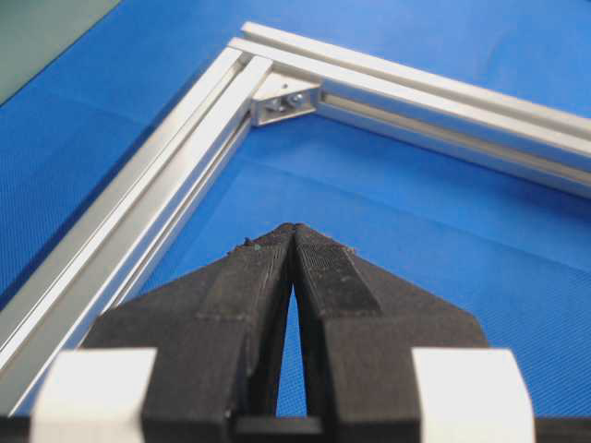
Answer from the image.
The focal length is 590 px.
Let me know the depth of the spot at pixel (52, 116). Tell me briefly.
The spot at pixel (52, 116) sits about 32.5 centimetres away.
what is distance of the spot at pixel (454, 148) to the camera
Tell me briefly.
It's 31.2 centimetres away.
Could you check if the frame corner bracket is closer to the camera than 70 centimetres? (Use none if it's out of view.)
yes
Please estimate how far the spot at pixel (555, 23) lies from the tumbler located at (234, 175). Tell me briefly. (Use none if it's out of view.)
none
